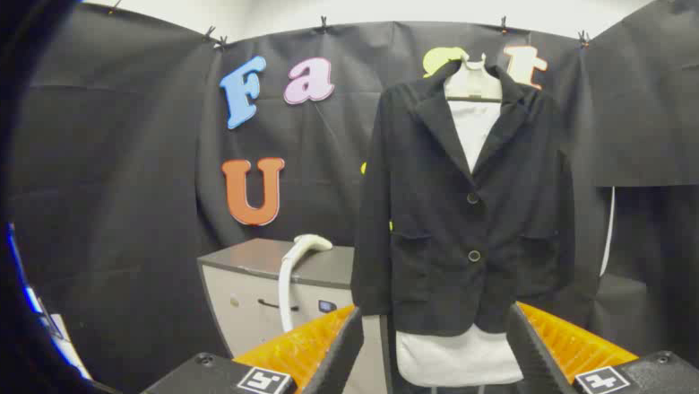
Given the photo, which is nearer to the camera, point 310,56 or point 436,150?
point 436,150

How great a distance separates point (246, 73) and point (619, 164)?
5.077 feet

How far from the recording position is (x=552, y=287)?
43.6cm

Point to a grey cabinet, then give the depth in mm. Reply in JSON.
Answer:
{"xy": [269, 292], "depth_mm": 639}

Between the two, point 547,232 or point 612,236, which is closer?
point 547,232

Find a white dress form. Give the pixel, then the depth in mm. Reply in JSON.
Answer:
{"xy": [455, 360], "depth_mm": 491}

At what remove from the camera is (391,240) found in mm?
552

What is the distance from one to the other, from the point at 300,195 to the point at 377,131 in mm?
559

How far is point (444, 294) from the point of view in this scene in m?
0.500

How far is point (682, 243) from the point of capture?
371 mm

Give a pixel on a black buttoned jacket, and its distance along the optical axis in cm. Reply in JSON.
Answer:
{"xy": [467, 221], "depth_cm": 50.2}

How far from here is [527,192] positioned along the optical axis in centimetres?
47.2

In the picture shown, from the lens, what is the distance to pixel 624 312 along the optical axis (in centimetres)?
57.3

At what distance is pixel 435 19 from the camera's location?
38.41 inches

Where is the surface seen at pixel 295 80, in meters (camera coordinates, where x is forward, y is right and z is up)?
(1.088, -0.255, 0.533)

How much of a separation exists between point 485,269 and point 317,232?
70.5 cm

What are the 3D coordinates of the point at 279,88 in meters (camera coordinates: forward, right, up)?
(1.104, -0.324, 0.500)

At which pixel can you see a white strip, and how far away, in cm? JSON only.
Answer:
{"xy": [609, 228], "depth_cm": 72.2}

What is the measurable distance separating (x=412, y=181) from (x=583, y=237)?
0.807 meters

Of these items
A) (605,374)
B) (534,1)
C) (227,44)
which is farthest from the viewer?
(227,44)

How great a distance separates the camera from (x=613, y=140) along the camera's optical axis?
0.662 m
